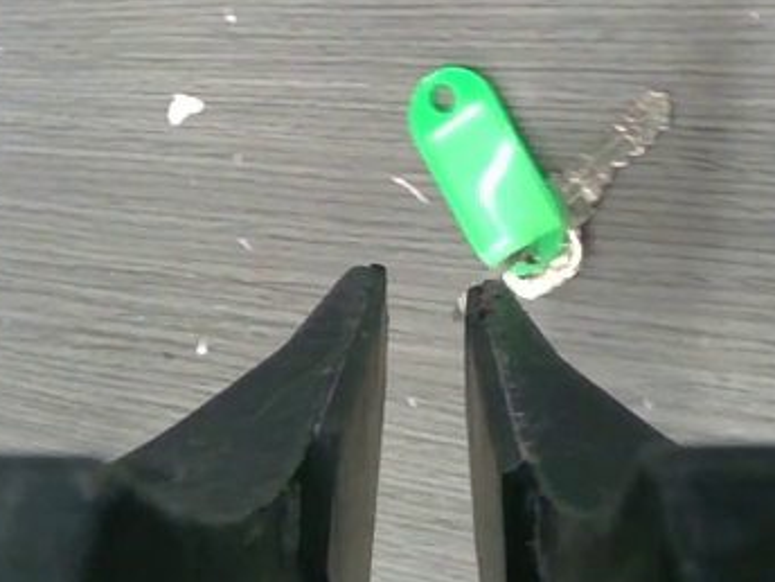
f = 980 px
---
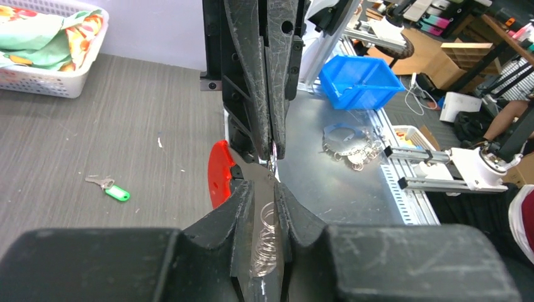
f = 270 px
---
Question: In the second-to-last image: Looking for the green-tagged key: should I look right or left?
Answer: right

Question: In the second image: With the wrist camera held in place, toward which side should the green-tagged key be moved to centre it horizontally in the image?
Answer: right

